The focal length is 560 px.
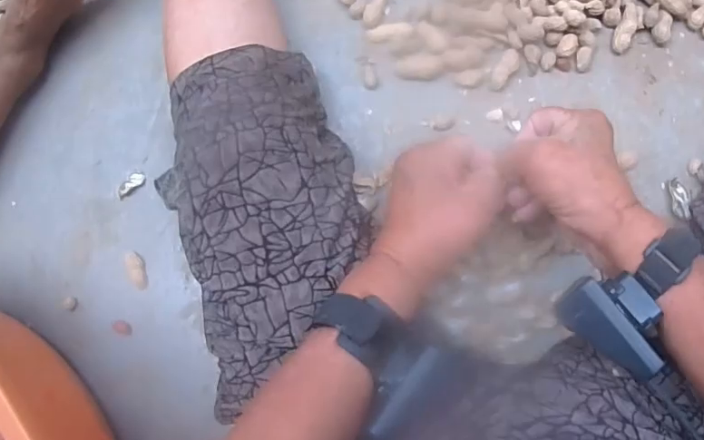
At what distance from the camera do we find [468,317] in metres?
0.438

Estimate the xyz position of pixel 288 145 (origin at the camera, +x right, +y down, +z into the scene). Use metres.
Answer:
(-0.045, -0.051, 0.382)

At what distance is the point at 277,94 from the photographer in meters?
0.400

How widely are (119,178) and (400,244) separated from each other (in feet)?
1.060

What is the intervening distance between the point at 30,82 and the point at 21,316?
0.257 metres

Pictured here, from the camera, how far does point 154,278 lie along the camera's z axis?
0.500 m

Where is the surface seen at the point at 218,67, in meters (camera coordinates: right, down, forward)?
(-0.105, -0.116, 0.409)

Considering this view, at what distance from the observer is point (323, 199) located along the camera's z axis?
391mm

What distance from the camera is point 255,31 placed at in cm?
43.1

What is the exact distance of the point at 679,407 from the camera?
0.297 meters

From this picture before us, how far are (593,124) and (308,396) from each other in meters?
0.240

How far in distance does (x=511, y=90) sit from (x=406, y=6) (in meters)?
0.123

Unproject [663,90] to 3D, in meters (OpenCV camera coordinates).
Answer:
(0.271, -0.124, 0.435)

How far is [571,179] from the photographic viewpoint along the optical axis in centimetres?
30.9

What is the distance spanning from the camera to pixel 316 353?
308mm

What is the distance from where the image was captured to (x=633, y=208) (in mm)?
300
